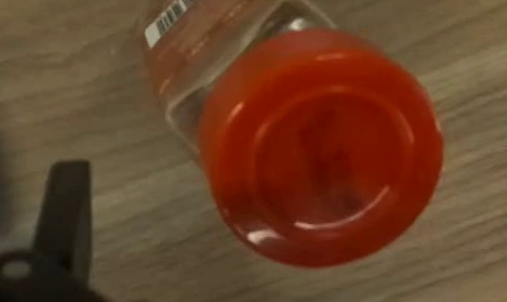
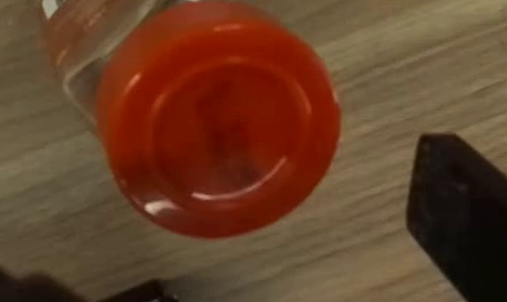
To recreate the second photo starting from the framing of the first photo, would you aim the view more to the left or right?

Right

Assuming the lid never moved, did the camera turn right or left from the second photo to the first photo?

Left

